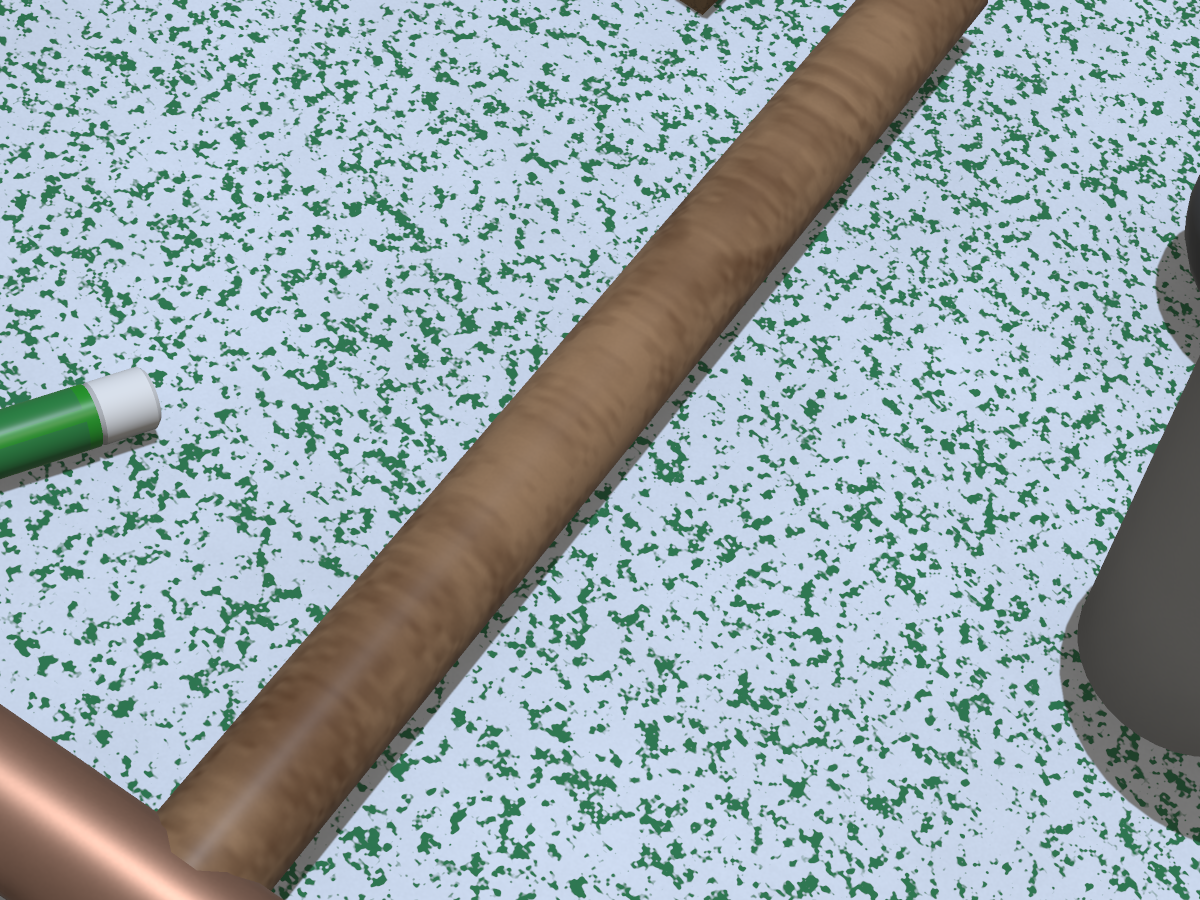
Query: Which object has the greater depth, the point at column 105, row 896 or the point at column 380, row 302?
Result: The point at column 380, row 302
Query: Estimate the camera's range to the point at column 729, row 371. I need it in centimetres.
Result: 55.6 cm
Query: distance from camera to the point at column 1175, row 681? I need it in centimetres.
Result: 50.3 cm
Query: I need to know if the point at column 576, row 497 is closer than 100 cm to the camera. Write 1 for yes and 0 for no.
Result: 1
Query: Compute the depth of the point at column 387, row 718 in camera coordinates. I need it in centimetres.
Result: 47.2 cm
Query: Does the point at column 91, row 801 lie beyond 82 cm of the camera? Write 1 for yes and 0 for no.
Result: 0
